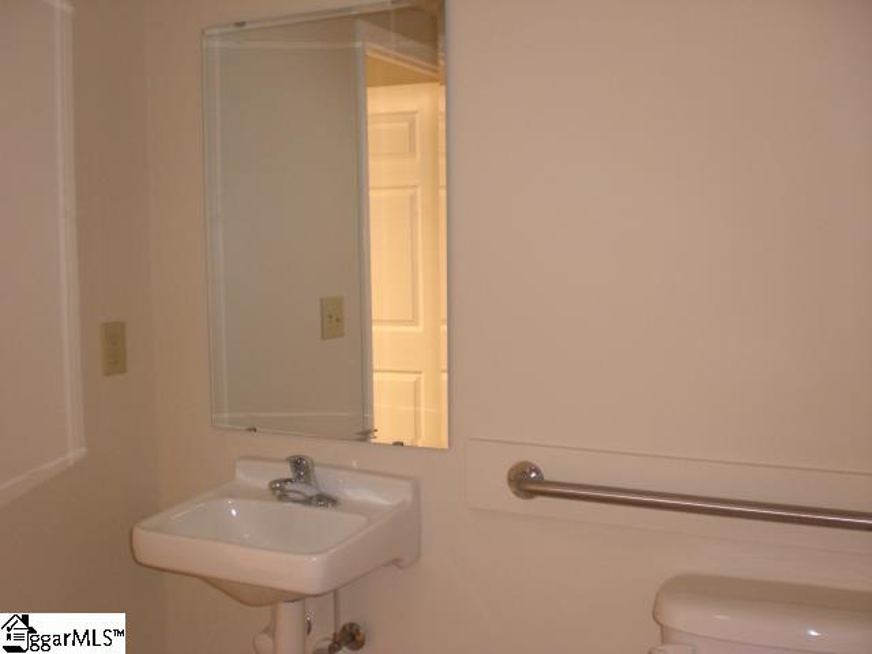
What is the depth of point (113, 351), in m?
2.145
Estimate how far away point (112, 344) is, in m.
2.145
